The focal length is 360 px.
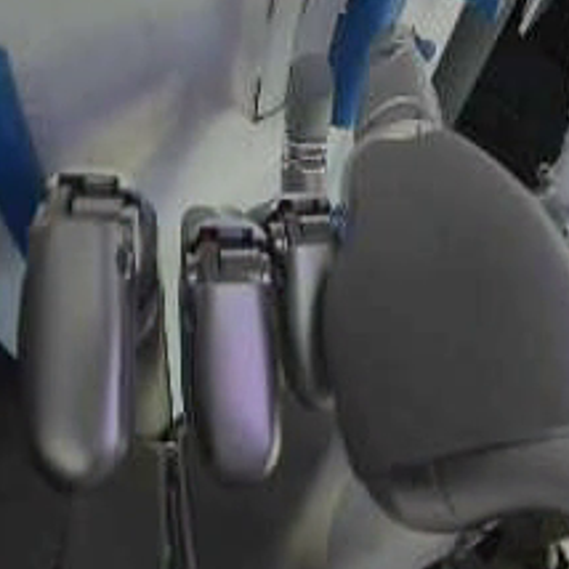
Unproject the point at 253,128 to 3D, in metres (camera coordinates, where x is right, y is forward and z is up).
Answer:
(-0.015, 0.156, 0.056)

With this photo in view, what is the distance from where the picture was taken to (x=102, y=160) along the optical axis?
10.7 centimetres

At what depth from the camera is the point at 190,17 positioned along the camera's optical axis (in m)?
0.095

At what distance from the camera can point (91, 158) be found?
103 mm

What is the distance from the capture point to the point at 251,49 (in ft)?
0.387

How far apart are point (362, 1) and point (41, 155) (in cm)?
11.9

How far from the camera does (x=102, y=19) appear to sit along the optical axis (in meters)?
0.077

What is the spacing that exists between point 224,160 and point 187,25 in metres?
0.063

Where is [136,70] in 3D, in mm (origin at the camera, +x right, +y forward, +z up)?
(-46, 95, 48)

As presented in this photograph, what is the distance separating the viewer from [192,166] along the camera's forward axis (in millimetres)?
143

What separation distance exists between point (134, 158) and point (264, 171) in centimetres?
8.4

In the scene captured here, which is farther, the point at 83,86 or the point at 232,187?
the point at 232,187

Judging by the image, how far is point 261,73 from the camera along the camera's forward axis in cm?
12.1

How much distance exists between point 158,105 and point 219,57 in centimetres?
2.6

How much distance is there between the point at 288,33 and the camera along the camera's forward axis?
11.4 centimetres

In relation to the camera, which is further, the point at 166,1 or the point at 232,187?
the point at 232,187

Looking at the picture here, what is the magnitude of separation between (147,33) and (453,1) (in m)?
0.263

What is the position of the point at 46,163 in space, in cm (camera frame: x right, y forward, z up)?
(-7.1, 9.3, 2.4)

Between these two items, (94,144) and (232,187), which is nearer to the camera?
(94,144)

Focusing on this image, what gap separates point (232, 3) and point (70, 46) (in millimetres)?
54

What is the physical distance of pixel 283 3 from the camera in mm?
103
